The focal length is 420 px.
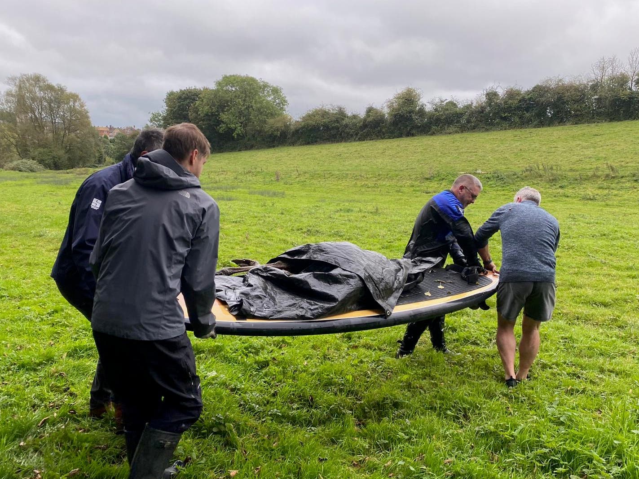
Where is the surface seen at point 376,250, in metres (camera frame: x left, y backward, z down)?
(-1.40, -10.34, 0.26)

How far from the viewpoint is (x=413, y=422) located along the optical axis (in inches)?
144

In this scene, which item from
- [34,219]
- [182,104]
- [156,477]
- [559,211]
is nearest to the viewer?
[156,477]

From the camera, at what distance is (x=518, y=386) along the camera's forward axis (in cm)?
429

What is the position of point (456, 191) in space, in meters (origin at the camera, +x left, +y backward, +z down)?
(-1.59, -4.87, -0.56)

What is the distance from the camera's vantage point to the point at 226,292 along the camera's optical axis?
3611 mm

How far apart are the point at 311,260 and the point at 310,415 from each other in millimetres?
1402

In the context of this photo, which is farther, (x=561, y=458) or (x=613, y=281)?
(x=613, y=281)

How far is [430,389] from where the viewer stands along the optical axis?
430 cm

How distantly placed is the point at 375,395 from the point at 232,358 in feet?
5.41

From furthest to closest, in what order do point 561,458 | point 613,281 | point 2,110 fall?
point 2,110, point 613,281, point 561,458

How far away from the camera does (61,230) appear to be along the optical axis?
38.2ft

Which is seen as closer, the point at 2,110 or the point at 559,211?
the point at 559,211

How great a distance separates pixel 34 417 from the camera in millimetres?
3363

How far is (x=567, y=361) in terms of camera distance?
490 cm

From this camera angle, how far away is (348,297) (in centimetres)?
342

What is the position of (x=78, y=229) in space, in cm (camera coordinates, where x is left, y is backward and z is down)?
(167, -295, -7)

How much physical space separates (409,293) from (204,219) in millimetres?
2351

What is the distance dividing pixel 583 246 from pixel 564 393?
8.24m

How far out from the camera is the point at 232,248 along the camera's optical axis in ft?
33.1

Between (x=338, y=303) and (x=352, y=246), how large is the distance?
0.84 meters

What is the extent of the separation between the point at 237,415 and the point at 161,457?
115 cm

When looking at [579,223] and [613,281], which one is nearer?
[613,281]
